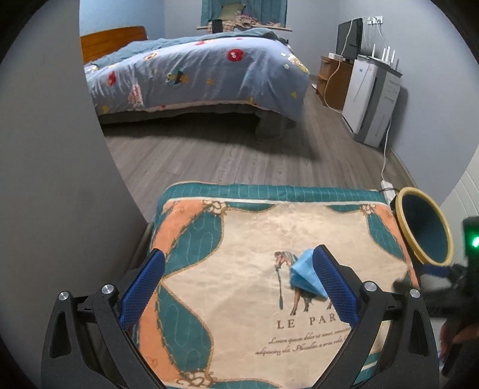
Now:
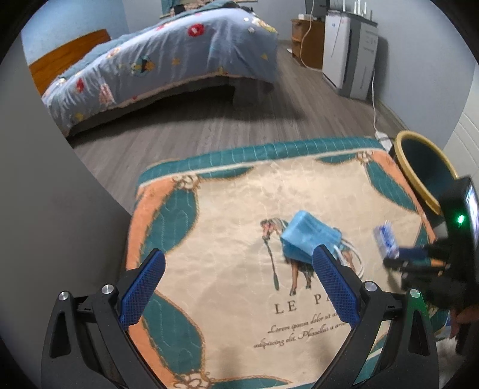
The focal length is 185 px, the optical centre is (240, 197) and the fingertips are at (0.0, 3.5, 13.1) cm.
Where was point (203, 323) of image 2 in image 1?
[215, 329]
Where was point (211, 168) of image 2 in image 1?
[239, 199]
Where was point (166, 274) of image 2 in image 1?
[187, 283]
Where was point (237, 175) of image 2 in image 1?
[260, 210]
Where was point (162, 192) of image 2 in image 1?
[191, 211]
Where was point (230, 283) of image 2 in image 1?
[242, 299]
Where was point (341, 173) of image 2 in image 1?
[345, 221]
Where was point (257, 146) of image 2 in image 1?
[279, 186]
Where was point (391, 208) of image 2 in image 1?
[383, 255]
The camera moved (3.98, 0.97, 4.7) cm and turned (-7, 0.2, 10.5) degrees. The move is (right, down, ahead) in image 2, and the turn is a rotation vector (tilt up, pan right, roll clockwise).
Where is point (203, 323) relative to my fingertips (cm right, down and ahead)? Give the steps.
Match in image 1: (215, 329)
Lens distortion: too large to triangulate
Estimated depth ≈ 17.6 cm
Right of the camera ≈ -4.3 cm
Down from the camera ≈ 14.8 cm
From the fingertips = (right, down, depth) - fingertips = (-4.3, 14.8, 17.6) - (0.0, 3.5, 13.1) = (-4.3, 11.3, 4.5) cm
Between the fingers? no
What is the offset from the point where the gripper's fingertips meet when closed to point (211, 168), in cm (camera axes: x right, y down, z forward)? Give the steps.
Match in image 1: (239, 199)
Lens distortion: small
Without the rotation = (239, 199) rotated by (7, -0.2, -10.5) degrees = (237, 177)
Disparity in x = 237 - 211 = 26 px
Pixels from centre = 237 - 240 = -3 px
Depth = (focal length × move right - pixels from centre × move ahead) / disparity = (185 × 3.98 - (-3) × 4.7) / 26 = (736.3 - (-14.1)) / 26 = 750.4 / 26 = 28.9 cm
Right of the camera = (x - centre x) × depth / focal length = (211 - 240) × 28.9 / 185 = -4.5 cm
Down from the camera = (y - centre y) × depth / focal length = (168 - 197) × 28.9 / 185 = -4.5 cm
From the fingertips = (right, down, depth) - fingertips = (-4.5, -4.5, 28.9) - (0.0, 3.5, 13.1) = (-4.5, -8.0, 15.8) cm
Between the fingers? no
